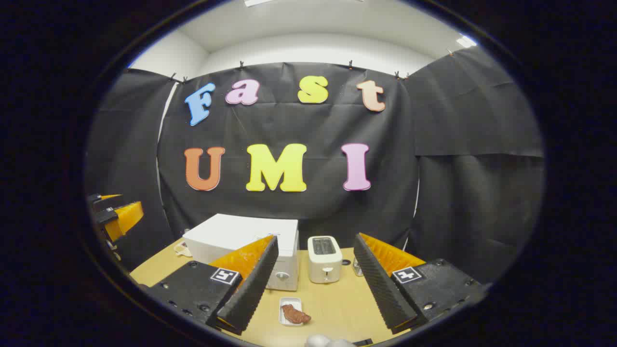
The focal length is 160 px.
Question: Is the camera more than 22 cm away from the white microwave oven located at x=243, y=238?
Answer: Yes.

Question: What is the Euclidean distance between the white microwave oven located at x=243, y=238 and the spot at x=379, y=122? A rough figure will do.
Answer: Around 103 cm.

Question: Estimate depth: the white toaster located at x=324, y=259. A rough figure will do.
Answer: Around 49 cm.

